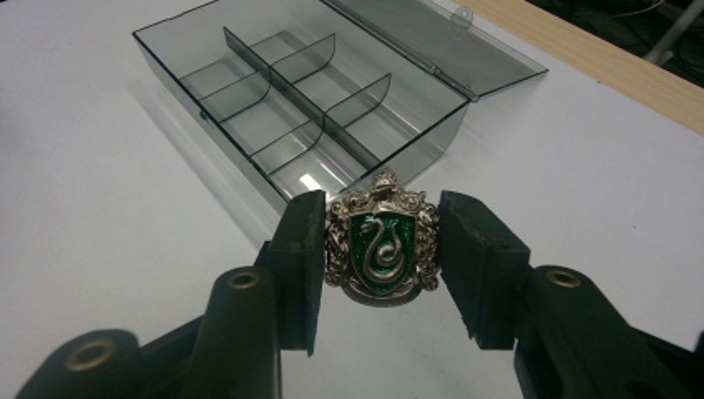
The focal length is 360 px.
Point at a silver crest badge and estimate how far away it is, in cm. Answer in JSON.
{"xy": [382, 228], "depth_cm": 8.5}
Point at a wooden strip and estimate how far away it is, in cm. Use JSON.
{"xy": [663, 92], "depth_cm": 28.0}
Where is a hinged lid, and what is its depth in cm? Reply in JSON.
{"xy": [434, 37], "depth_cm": 30.8}
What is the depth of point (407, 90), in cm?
25.2
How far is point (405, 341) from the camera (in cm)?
17.7
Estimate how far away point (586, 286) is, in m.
0.07
